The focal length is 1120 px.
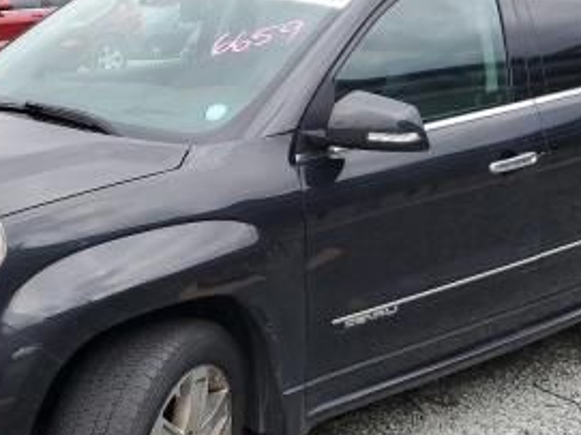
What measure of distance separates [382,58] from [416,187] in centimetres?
42

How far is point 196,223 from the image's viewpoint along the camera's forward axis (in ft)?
9.79

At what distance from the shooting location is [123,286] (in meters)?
2.77

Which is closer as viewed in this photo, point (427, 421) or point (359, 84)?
point (359, 84)

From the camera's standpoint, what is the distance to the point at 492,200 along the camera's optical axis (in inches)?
152

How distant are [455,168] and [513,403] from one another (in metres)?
1.22

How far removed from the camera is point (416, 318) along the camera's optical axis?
12.1 feet

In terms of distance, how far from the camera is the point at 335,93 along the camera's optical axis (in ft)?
11.2

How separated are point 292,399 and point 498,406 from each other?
1.39 metres

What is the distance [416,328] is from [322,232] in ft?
2.00

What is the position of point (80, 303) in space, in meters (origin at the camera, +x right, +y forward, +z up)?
(-0.51, 2.68, -0.21)

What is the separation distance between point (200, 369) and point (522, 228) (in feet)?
4.95

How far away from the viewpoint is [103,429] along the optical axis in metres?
2.76

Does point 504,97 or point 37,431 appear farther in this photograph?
point 504,97

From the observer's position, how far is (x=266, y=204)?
3.15 m

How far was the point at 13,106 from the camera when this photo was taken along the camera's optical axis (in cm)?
361

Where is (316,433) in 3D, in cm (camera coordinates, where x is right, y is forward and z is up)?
(10, 412, -80)

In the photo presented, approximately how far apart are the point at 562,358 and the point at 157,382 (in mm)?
2668

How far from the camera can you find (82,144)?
10.3ft

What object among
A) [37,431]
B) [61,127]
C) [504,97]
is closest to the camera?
[37,431]

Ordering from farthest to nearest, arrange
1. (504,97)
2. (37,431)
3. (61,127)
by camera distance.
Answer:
(504,97) > (61,127) > (37,431)

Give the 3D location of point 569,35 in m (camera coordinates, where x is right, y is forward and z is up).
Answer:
(1.02, 4.27, 0.67)

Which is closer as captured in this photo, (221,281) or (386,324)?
(221,281)
